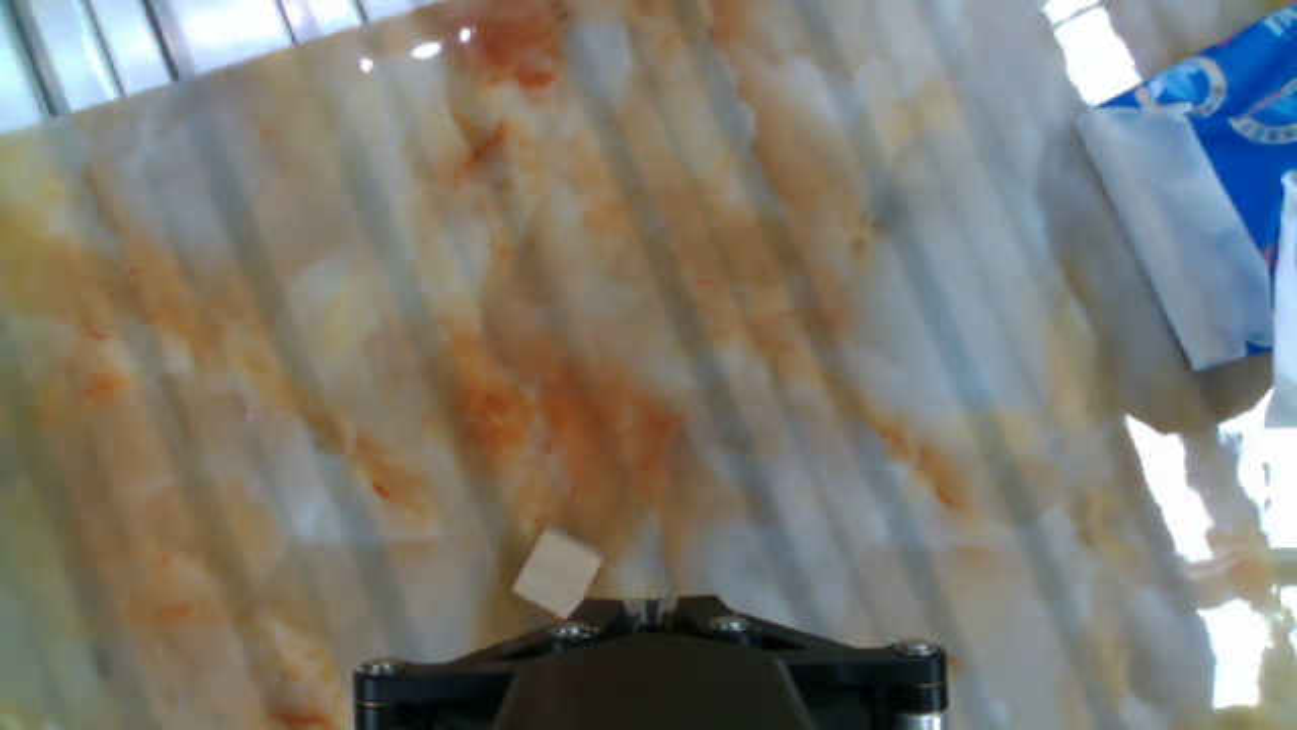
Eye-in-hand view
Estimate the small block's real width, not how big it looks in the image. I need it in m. 0.021
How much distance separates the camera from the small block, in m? 0.290
